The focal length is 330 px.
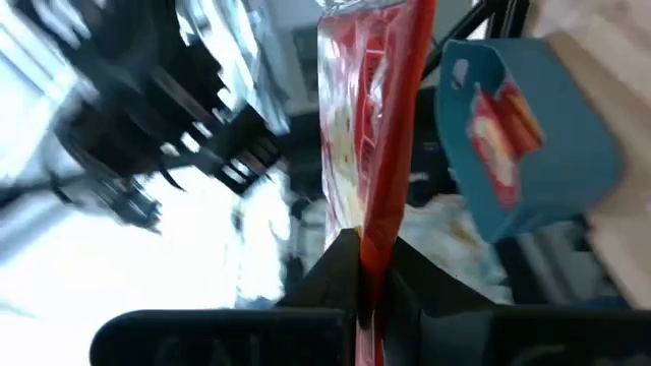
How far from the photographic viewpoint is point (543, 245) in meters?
2.156

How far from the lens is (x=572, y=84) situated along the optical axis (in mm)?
386

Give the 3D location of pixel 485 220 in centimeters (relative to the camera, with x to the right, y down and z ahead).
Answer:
(23.0, 5.0, 47.7)

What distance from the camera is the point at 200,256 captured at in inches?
112.35

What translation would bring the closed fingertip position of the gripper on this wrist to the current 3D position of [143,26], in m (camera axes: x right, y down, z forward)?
(-0.122, -0.115, 0.089)

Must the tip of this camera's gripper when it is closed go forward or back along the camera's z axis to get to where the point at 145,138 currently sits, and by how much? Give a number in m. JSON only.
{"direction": "forward", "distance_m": 0.135}

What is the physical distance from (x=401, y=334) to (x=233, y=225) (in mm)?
3123

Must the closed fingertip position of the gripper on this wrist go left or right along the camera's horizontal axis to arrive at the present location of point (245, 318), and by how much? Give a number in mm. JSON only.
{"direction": "left", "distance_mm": 19}

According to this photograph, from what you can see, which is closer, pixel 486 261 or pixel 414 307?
pixel 414 307

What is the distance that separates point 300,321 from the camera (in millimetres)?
35

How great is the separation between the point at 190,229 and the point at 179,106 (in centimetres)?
291.1

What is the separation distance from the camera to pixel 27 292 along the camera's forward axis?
170.7 centimetres

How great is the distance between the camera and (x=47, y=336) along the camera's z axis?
162.1 centimetres

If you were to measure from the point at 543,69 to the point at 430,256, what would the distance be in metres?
2.026

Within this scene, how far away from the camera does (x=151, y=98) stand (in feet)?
0.736

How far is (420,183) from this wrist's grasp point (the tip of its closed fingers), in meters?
0.707

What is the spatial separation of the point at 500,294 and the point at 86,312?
2497mm

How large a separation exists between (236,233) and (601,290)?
2.885 metres

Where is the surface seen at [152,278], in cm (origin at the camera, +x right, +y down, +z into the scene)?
(-131.1, 69.3, 244.7)

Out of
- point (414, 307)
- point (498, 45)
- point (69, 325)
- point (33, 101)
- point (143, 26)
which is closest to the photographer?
point (414, 307)

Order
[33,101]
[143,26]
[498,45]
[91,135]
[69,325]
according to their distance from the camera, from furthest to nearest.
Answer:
[33,101] → [69,325] → [498,45] → [91,135] → [143,26]

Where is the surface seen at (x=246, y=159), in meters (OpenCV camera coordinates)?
(-0.064, -0.021, 0.260)

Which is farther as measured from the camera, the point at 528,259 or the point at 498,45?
the point at 528,259

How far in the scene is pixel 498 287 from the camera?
2.078 m

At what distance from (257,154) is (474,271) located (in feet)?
7.312

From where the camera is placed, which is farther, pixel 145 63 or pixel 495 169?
pixel 495 169

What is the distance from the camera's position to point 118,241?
2.358 m
